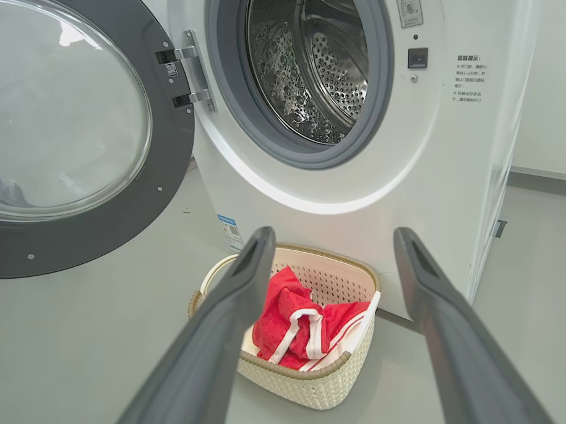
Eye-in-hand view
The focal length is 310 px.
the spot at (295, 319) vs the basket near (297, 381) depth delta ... 6.1 centimeters
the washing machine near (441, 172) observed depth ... 36.0 centimeters
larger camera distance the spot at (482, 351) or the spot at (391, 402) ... The spot at (391, 402)
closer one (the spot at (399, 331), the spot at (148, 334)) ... The spot at (399, 331)
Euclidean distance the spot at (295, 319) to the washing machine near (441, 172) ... 29.7 centimeters
